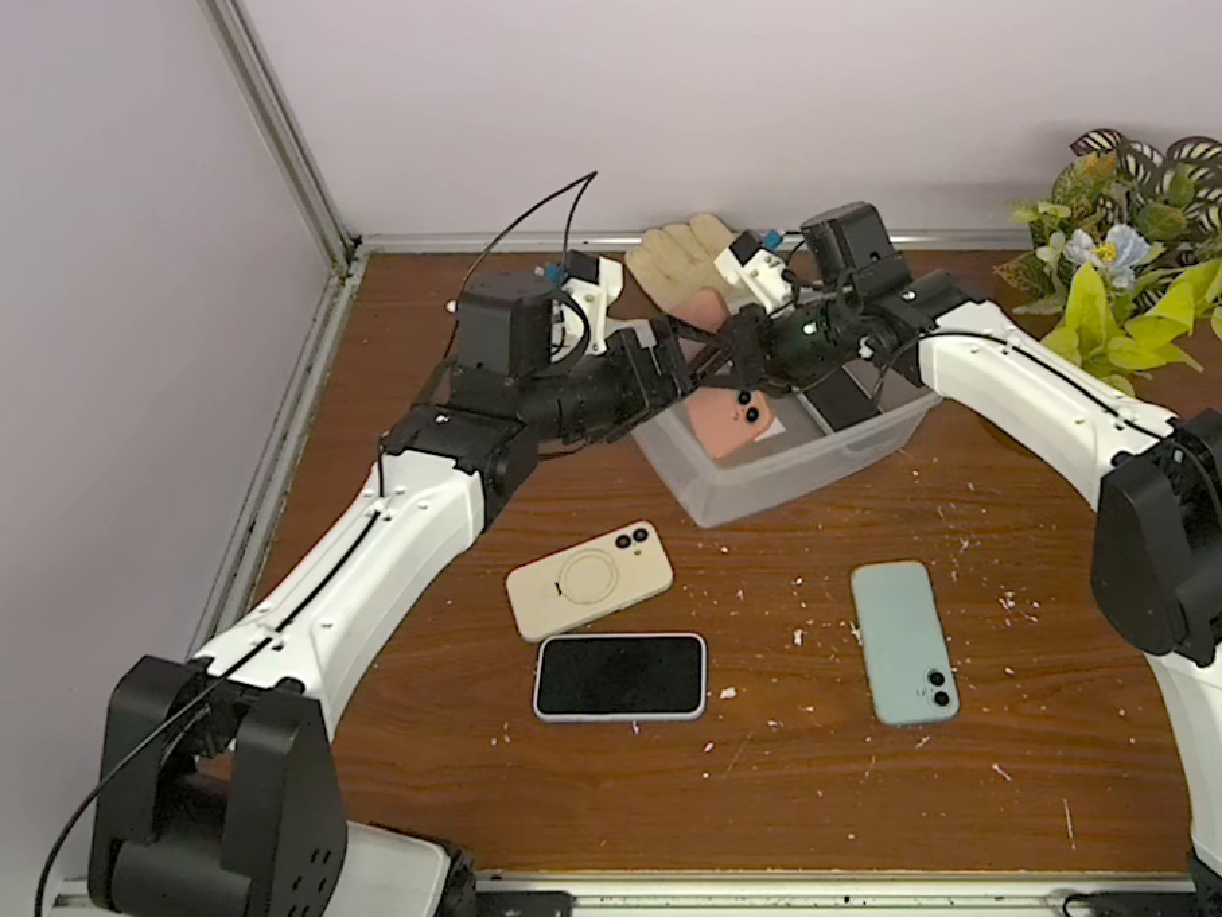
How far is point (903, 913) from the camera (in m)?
0.779
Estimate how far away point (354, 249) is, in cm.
126.8
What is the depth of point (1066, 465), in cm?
61.2
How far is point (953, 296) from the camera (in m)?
0.722
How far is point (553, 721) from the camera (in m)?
0.864
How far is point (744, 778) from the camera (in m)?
0.836
